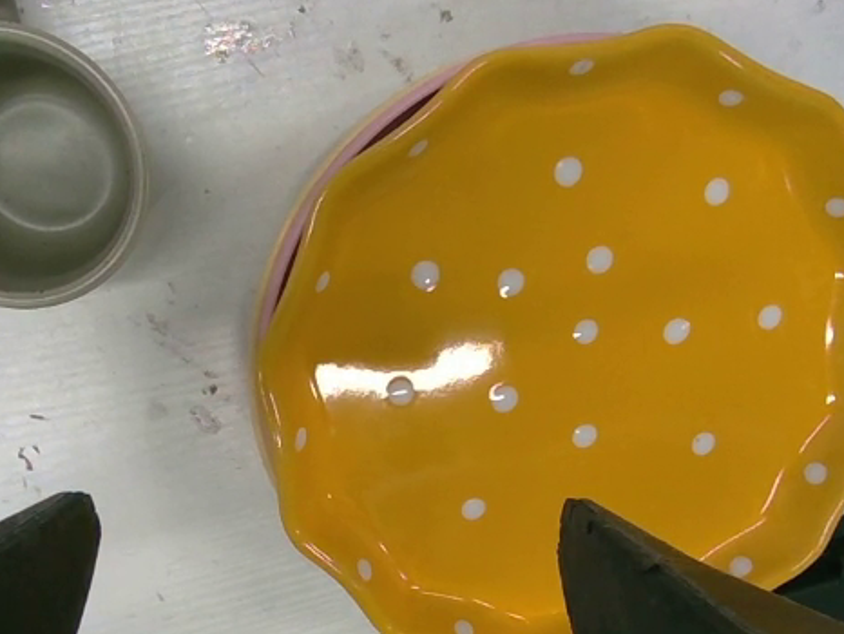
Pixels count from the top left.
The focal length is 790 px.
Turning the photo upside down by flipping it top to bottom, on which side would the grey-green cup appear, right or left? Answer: Left
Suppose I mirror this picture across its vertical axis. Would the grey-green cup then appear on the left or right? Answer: Right
